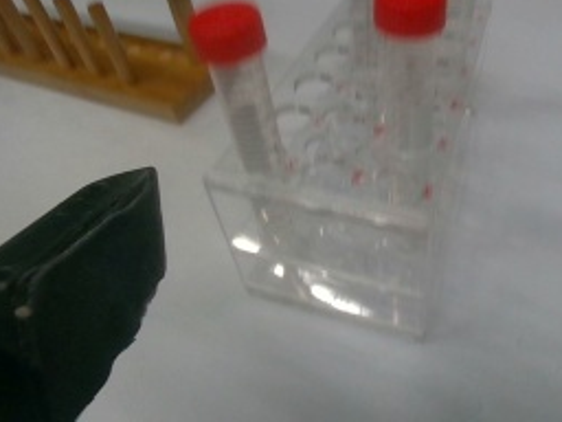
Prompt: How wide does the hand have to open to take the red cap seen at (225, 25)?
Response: About 1.9 cm.

